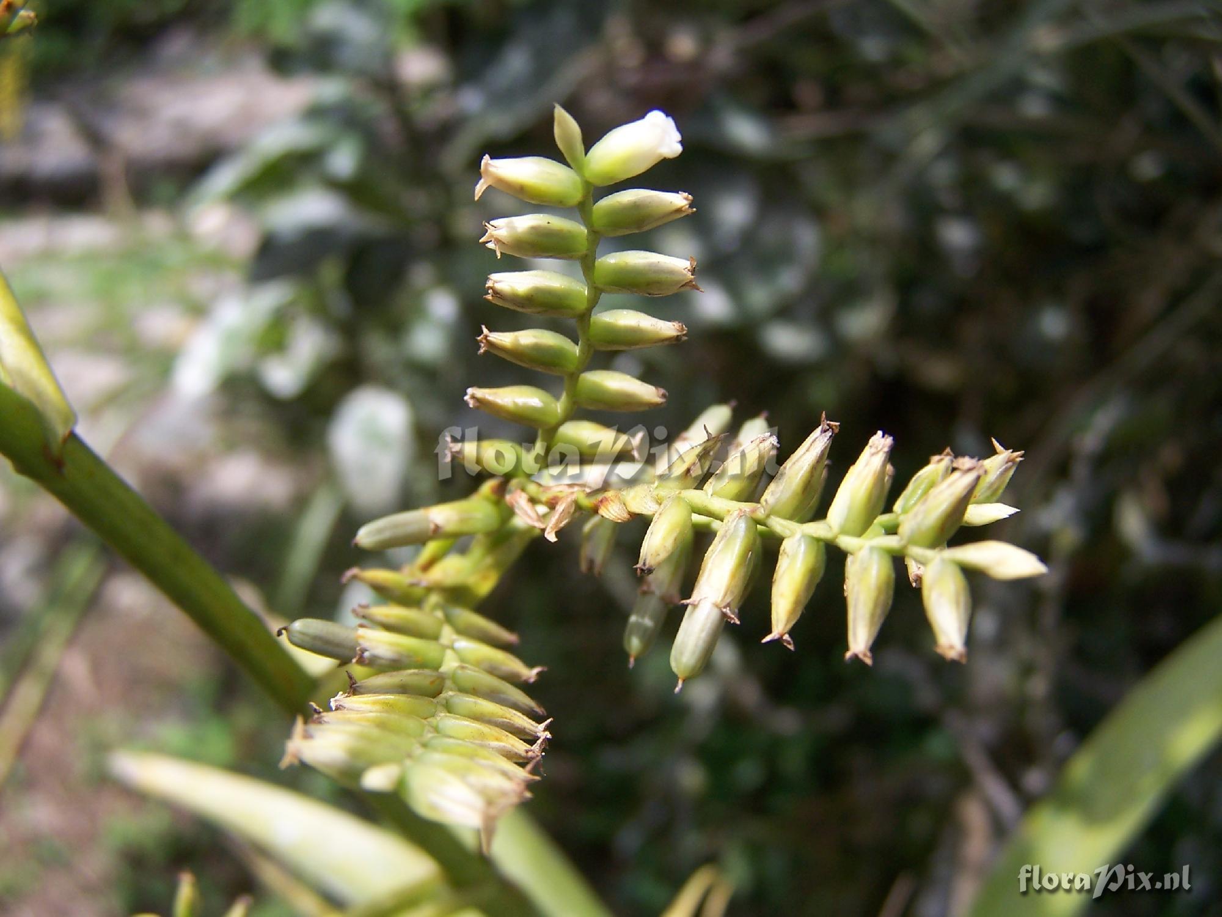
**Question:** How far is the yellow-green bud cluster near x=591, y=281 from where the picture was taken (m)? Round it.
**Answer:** 0.13 m

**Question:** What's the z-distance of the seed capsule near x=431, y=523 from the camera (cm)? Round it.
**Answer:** 14 cm

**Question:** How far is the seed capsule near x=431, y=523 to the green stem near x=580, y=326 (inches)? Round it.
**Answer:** 1 in

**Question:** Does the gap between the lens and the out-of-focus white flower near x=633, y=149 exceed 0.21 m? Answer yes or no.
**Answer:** no

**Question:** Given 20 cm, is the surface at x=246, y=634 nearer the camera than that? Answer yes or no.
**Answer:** yes

